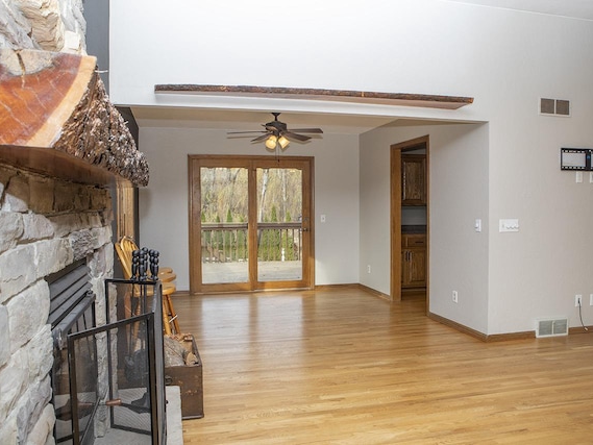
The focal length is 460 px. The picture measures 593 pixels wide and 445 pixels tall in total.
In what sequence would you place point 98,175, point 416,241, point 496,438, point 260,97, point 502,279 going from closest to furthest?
1. point 98,175
2. point 496,438
3. point 260,97
4. point 502,279
5. point 416,241

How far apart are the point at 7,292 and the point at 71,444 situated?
0.83m

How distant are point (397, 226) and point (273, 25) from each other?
3.52 metres

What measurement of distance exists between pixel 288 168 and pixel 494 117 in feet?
11.5

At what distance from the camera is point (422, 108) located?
13.3 ft

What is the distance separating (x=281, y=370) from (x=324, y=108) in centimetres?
217

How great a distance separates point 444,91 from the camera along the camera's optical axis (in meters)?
4.12

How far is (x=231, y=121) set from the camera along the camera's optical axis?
20.3 feet

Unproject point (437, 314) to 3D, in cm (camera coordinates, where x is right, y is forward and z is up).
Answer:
(163, 531, -106)

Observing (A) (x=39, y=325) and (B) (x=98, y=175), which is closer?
(A) (x=39, y=325)

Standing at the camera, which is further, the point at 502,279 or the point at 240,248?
the point at 240,248

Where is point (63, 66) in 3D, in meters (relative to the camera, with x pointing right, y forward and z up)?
(-0.45, 0.88, 0.30)

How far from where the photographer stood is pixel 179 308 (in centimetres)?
593

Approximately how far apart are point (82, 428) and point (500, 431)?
2.30m

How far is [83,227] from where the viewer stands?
1.98m

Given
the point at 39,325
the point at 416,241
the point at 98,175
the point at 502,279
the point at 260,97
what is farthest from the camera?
the point at 416,241

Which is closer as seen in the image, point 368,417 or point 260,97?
point 368,417

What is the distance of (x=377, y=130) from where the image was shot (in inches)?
267

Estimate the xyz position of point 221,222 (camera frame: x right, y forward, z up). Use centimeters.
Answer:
(-116, 700, 0)

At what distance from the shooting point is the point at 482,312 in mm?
4540

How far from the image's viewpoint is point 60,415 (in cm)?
152

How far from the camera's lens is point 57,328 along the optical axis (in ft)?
4.92

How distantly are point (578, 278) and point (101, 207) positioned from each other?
4.62 meters
